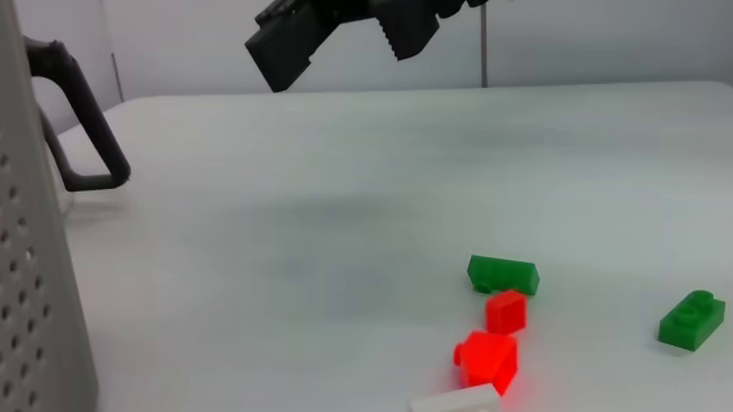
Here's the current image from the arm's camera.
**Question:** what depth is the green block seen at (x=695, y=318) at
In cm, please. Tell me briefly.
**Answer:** The green block seen at (x=695, y=318) appears at a camera distance of 32.9 cm.

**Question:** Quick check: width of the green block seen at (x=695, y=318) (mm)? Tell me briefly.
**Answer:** The real width of the green block seen at (x=695, y=318) is roughly 17 mm.

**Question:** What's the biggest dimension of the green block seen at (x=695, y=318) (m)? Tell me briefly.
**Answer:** The longest measurement of the green block seen at (x=695, y=318) is around 0.028 m.

